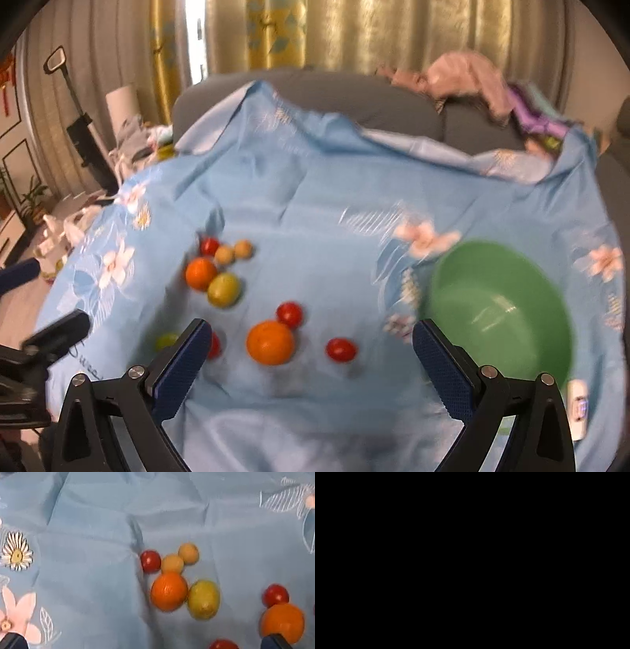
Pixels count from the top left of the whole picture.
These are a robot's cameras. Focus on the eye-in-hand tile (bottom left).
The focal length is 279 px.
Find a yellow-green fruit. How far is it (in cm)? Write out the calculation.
Location: (203, 599)
Endpoints: (203, 579), (203, 620)
Apparent size = 620 - 579 = 41 px
Actual size ≈ 4.2 cm
Distance from the camera = focal length · actual size / apparent size = 279 · 4.2 / 41 = 28.6 cm
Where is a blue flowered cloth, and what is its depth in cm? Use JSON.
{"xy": [192, 496], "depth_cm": 39.2}
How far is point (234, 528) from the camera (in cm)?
37.8
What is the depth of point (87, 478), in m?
0.49
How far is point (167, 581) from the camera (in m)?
0.28
